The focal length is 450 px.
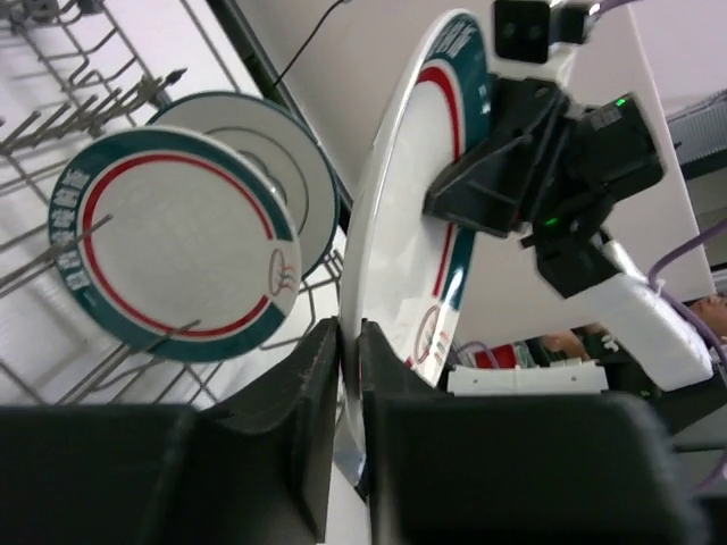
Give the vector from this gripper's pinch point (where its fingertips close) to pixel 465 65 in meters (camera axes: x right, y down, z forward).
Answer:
(0.053, -0.117, 0.061)

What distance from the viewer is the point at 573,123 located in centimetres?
28.6

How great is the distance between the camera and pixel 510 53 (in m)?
0.30

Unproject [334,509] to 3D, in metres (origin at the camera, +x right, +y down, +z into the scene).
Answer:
(-0.044, 0.309, 0.578)

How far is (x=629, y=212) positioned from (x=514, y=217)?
678mm

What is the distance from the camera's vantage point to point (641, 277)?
419mm

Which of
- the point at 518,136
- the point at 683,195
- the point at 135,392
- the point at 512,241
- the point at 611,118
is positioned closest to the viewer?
the point at 518,136

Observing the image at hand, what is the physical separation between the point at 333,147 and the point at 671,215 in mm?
683

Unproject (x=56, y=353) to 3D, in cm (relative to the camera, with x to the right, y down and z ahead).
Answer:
(-26.1, 6.8, 36.9)

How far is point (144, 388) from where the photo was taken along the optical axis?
42.3 centimetres

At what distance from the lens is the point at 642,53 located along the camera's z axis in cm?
71.7

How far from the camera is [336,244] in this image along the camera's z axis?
797 millimetres

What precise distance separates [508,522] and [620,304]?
0.45 m

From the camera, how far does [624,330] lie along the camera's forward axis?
0.44 metres

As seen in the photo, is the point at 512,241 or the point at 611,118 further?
the point at 512,241

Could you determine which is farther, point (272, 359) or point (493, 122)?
point (493, 122)

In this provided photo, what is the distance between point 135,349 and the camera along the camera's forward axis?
1.272 ft

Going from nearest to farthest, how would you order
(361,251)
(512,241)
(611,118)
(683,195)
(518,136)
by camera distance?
(361,251), (518,136), (611,118), (683,195), (512,241)

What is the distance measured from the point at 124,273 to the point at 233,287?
0.09 meters

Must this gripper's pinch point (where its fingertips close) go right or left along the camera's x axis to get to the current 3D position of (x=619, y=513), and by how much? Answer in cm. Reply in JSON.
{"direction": "right", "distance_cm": 2.3}

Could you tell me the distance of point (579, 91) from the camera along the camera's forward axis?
76.7cm

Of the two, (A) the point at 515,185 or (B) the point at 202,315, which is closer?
(A) the point at 515,185

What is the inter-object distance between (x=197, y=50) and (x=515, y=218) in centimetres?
56.2

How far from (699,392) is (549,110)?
366 mm

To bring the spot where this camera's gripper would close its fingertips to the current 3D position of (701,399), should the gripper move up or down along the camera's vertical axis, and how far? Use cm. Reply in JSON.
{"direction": "down", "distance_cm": 11.1}

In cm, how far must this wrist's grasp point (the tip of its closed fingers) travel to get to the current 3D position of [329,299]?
58.0

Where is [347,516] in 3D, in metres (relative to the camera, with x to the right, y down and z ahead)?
(-0.028, 0.329, 0.598)
